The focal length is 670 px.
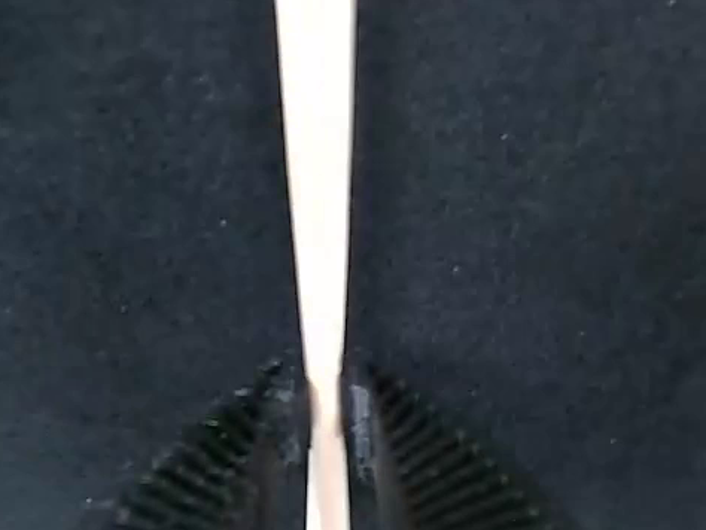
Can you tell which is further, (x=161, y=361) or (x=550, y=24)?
(x=161, y=361)

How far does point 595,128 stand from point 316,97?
48mm

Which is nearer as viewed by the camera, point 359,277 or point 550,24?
point 550,24

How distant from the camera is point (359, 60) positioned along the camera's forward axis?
4.42 inches

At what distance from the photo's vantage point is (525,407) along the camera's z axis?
0.469 feet

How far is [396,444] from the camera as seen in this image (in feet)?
0.34

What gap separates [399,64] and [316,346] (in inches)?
2.03

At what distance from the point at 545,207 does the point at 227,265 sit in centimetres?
6.0

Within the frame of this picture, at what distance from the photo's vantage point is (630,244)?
125 mm

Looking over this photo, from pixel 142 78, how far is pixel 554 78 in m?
0.07

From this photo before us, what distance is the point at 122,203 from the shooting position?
0.405ft

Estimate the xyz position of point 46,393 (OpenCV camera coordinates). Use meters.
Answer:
(-0.064, 0.027, 0.142)

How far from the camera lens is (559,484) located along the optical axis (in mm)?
152

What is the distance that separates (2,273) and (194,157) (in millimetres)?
45

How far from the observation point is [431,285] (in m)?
0.13

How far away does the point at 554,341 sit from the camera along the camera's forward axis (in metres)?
0.14

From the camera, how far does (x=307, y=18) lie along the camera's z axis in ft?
0.33

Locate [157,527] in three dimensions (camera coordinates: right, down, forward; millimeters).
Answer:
(-25, 34, 88)

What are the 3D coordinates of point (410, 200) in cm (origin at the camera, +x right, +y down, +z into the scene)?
(1.0, -1.2, 12.3)
